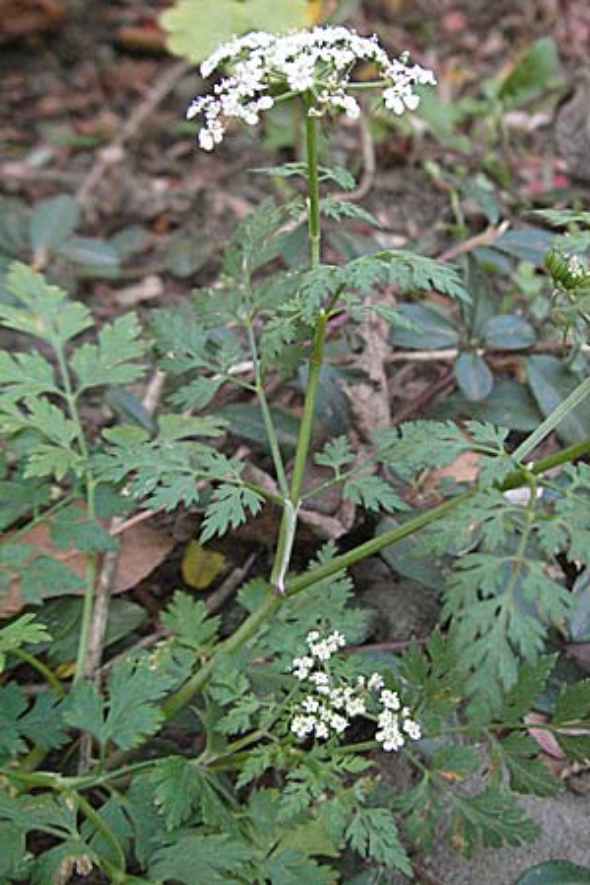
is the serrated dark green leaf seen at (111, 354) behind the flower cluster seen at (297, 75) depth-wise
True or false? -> true
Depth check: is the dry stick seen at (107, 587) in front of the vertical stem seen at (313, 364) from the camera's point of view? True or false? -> false
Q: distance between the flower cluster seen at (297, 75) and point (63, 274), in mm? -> About 272 millimetres.
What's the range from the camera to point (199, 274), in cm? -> About 68.7 centimetres from the camera.
